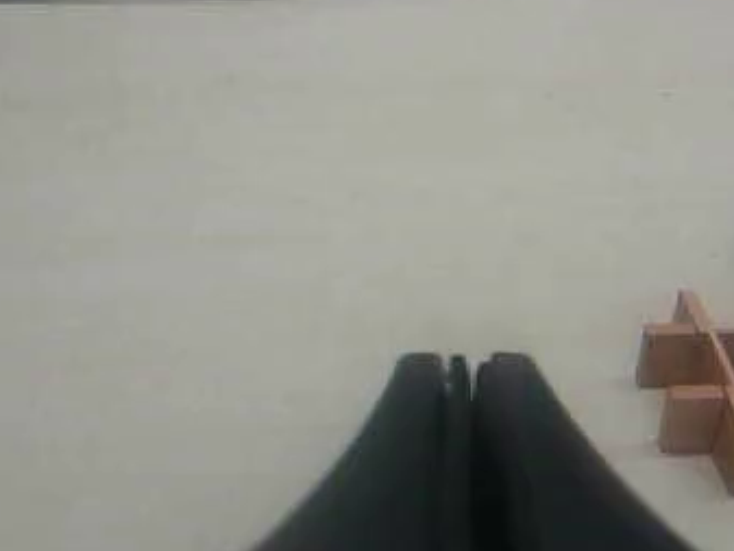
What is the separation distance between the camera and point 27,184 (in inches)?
19.98

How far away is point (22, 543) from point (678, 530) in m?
0.201

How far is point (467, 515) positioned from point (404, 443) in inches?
0.64

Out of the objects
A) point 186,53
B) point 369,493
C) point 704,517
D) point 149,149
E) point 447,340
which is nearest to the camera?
point 369,493

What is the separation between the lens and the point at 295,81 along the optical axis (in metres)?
0.587

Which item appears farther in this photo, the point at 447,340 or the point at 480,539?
the point at 447,340

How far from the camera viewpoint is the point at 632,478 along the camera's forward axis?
356mm

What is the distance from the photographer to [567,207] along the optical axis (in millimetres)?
482

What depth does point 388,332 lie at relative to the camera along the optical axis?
41.7 cm

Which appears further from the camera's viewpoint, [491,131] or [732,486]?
[491,131]

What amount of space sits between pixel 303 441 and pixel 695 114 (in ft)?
0.977

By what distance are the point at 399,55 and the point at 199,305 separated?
238 mm

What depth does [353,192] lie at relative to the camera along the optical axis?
0.497m

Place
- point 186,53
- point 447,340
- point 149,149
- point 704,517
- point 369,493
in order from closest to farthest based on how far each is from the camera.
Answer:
1. point 369,493
2. point 704,517
3. point 447,340
4. point 149,149
5. point 186,53

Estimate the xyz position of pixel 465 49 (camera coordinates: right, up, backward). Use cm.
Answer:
(5.7, 13.2, -61.6)

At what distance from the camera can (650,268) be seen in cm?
44.5

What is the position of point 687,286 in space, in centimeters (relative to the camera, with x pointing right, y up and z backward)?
(13.2, -0.5, -43.5)

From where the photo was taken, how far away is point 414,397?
103 mm

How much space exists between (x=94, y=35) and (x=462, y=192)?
26.5 centimetres

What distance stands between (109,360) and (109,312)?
28 millimetres

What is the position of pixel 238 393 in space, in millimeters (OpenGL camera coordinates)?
(-45, -41, -394)

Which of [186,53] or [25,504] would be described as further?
[186,53]

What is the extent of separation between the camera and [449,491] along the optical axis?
90 mm
